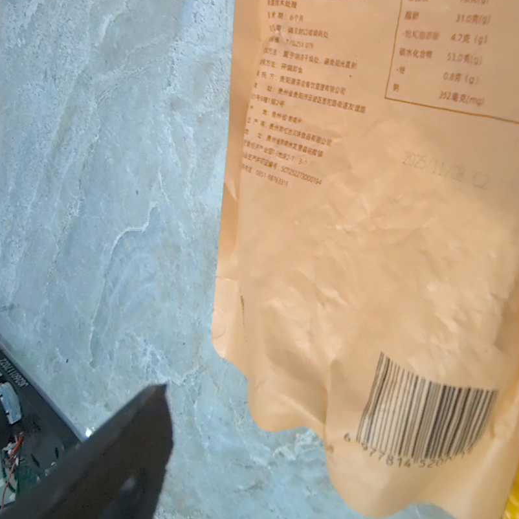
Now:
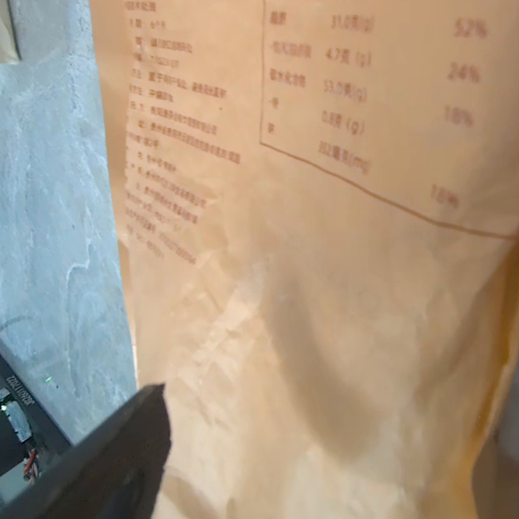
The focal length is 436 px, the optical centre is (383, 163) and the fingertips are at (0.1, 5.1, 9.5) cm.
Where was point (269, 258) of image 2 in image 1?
[388, 174]
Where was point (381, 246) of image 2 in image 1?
[491, 145]
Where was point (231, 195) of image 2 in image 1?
[355, 134]
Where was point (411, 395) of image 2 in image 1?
[508, 233]
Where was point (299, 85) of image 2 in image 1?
[425, 57]
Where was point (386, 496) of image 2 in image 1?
[481, 308]
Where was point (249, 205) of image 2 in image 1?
[372, 140]
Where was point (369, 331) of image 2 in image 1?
[479, 199]
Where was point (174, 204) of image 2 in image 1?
[299, 145]
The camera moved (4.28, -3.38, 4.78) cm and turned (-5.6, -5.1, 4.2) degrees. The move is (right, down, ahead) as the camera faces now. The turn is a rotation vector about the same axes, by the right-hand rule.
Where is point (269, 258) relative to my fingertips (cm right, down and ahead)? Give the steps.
Match in image 1: (388, 174)
Lens distortion: small
With the camera's turn undone = (388, 174) rotated by (5.6, 5.1, -4.2) degrees = (426, 129)
Shift in x = 426 - 269 = 157 px
Pixels from centre = 426 - 383 = 43 px
Depth = (focal length × move right - pixels from centre × move ahead) / shift = (436 × 4.28 - 43 × 4.78) / 157 = (1866.08 - 205.54) / 157 = 1660.54 / 157 = 10.6 cm
Right of the camera = (x - centre x) × depth / focal length = (269 - 383) × 10.6 / 436 = -2.8 cm
Down from the camera = (y - centre y) × depth / focal length = (258 - 163) × 10.6 / 436 = 2.3 cm
Offset = (right, down, depth) - fingertips = (-2.8, 2.3, 10.6) - (0.1, 5.1, 9.5) = (-2.9, -2.8, 1.1) cm
Between the fingers? no
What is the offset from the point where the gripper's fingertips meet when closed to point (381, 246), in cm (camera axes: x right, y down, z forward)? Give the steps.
Match in image 1: (491, 145)
Lens distortion: small
With the camera's turn undone = (491, 145) rotated by (5.6, 5.1, -4.2) degrees = (531, 91)
Shift in y = 91 - 246 = -155 px
Pixels from centre = 91 - 163 = -72 px
Depth = (focal length × move down - pixels from centre × move ahead) / shift = (436 × (-3.38) - (-72) × 4.78) / (-155) = (-1473.68 - (-344.16)) / (-155) = -1129.52 / (-155) = 7.3 cm
Right of the camera = (x - centre x) × depth / focal length = (381 - 383) × 7.3 / 436 = 0.0 cm
Down from the camera = (y - centre y) × depth / focal length = (246 - 163) × 7.3 / 436 = 1.4 cm
Offset = (right, down, depth) - fingertips = (0.0, 1.4, 7.3) - (0.1, 5.1, 9.5) = (-0.1, -3.7, -2.2) cm
Between the fingers? no
